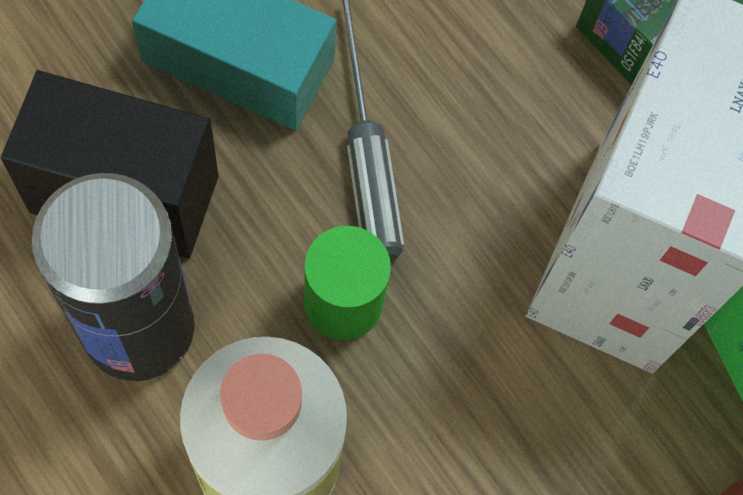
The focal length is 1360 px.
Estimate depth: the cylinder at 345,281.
0.598 m

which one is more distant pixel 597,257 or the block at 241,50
The block at 241,50

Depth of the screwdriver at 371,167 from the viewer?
0.655 m

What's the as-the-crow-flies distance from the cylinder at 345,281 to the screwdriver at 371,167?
0.080 m

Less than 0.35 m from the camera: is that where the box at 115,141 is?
No

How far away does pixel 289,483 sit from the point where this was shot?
0.523 m

